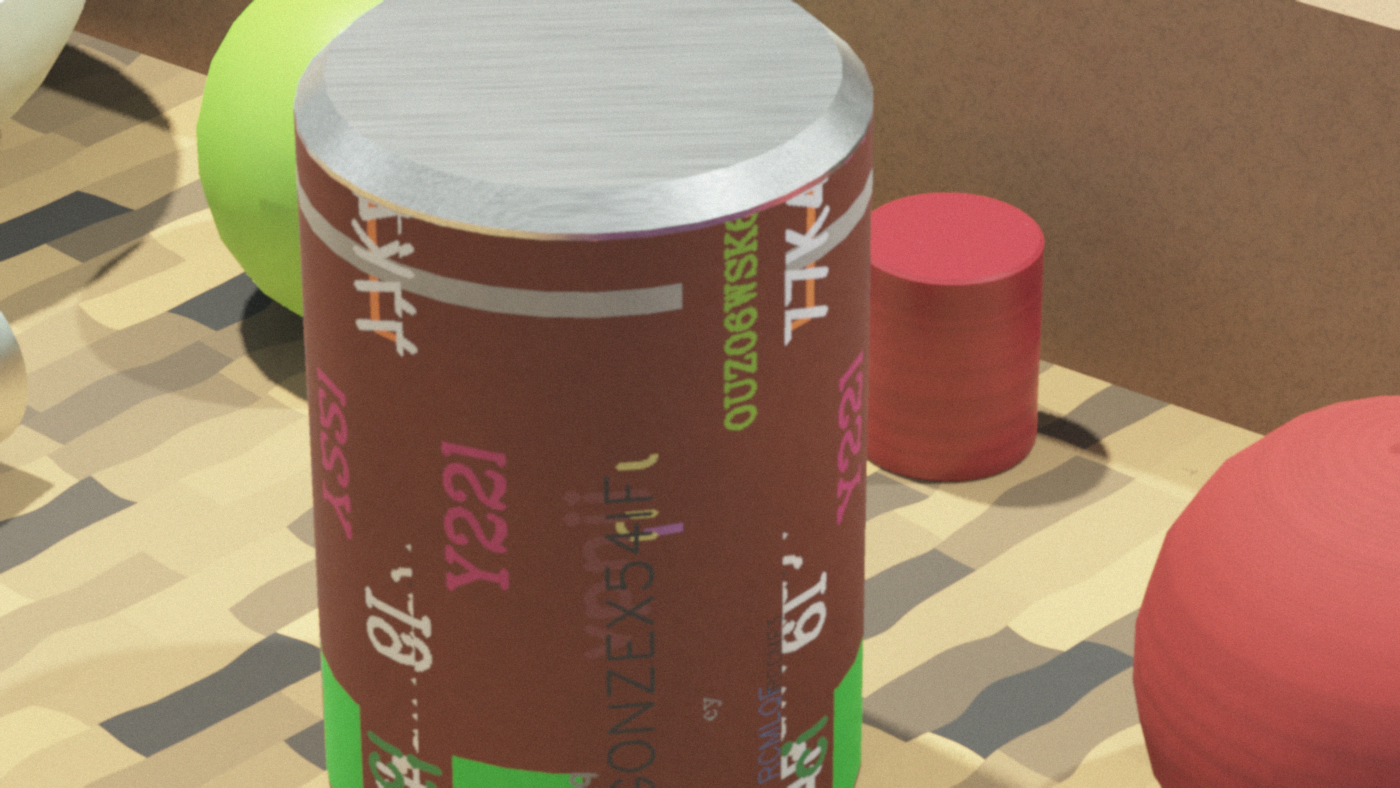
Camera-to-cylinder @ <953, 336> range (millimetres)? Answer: 722
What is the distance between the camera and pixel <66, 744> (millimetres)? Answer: 675
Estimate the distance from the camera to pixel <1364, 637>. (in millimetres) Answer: 596
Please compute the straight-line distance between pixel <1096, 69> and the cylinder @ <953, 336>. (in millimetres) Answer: 49
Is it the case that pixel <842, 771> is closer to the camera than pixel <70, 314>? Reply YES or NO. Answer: YES
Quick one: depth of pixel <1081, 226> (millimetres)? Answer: 751
